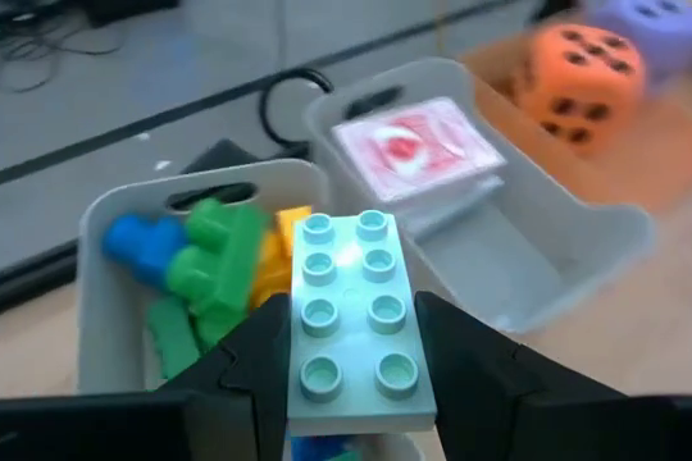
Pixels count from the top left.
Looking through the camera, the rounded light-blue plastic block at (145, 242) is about 22.9 cm away.
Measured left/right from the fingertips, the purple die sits 29.4 cm to the right.
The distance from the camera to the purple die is 36.0 cm.
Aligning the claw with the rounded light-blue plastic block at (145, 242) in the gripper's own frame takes 10.4 cm to the left and 2.7 cm down.
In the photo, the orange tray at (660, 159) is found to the right of the gripper.
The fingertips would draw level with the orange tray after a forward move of 28.6 cm.
